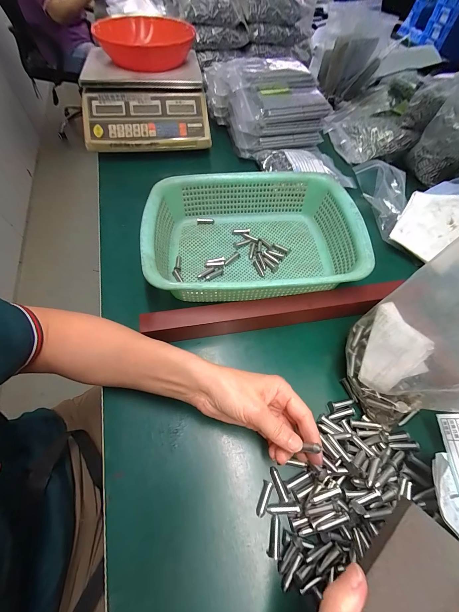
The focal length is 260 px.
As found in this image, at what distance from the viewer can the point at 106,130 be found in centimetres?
51.2

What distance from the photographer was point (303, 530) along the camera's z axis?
23.7 centimetres

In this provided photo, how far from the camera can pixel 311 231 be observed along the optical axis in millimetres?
445

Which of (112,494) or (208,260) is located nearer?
(112,494)

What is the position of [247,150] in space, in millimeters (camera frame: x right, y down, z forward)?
(39, -339, 559)

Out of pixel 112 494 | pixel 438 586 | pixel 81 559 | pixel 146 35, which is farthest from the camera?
pixel 146 35

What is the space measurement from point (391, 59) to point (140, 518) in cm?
130.7

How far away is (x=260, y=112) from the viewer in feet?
1.657

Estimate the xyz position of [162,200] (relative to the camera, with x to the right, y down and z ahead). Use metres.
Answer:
(-0.102, -0.160, 0.390)

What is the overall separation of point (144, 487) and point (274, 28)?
41.86 inches

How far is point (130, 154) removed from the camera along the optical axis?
54.0 centimetres

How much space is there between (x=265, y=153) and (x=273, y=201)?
17.4 centimetres

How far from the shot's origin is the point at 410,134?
1.848ft

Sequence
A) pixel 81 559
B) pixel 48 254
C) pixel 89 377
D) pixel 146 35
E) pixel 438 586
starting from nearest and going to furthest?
1. pixel 438 586
2. pixel 89 377
3. pixel 81 559
4. pixel 146 35
5. pixel 48 254

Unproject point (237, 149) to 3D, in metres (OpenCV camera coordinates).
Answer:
(0.018, -0.341, 0.558)

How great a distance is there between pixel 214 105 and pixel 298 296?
524 mm

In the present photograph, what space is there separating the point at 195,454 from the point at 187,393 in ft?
0.237

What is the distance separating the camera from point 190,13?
649 millimetres

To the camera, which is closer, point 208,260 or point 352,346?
point 352,346

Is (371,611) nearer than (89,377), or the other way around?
(371,611)

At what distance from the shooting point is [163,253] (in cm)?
37.7

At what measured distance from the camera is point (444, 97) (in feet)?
1.697

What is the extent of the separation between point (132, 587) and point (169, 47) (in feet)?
2.600
